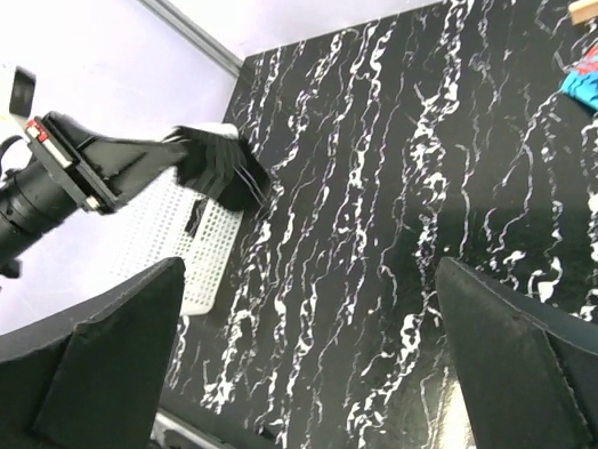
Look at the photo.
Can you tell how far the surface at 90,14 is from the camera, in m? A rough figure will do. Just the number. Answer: 0.80
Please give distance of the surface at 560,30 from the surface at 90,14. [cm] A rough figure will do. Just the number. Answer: 77
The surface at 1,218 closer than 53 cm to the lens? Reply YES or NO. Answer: YES
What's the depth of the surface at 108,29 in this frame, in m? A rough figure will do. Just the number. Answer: 0.83
